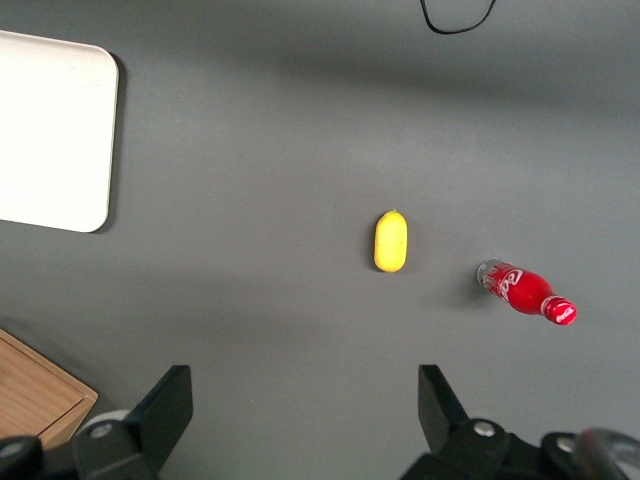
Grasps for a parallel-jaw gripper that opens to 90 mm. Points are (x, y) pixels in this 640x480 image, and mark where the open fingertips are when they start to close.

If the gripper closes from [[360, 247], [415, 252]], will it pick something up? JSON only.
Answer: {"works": true}

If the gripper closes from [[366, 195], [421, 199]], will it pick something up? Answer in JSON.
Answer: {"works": false, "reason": "misses"}

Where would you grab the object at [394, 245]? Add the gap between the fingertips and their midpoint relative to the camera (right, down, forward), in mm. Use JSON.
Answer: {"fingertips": [[366, 240], [409, 240]], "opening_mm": 62, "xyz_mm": [92, 0, 555]}

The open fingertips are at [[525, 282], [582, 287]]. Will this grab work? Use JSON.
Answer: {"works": false, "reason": "slips"}

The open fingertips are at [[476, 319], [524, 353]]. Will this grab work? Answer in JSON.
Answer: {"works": false, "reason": "misses"}

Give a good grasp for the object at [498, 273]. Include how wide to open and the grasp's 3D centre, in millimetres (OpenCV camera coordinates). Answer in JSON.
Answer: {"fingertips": [[534, 331], [568, 282]], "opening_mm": 66, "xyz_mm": [256, 75, 431]}

